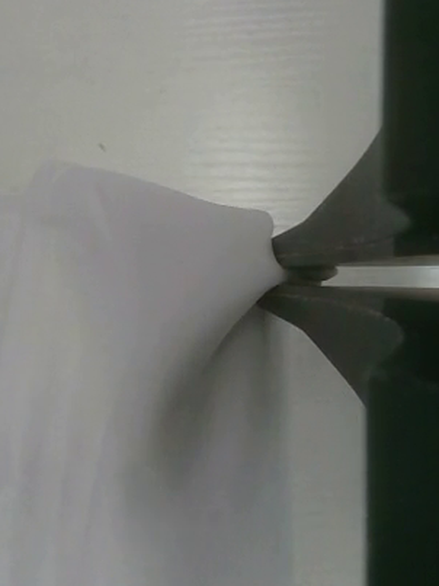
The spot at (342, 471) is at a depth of 23 centimeters.
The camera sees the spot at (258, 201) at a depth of 24 centimeters.
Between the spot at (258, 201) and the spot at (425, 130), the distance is 21 centimeters.
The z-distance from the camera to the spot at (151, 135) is 24 centimeters.
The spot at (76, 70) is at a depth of 24 centimeters.
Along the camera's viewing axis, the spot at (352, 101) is 24 centimeters out.
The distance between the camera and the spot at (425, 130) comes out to 3 centimeters.
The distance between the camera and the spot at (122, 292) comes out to 21 centimeters.
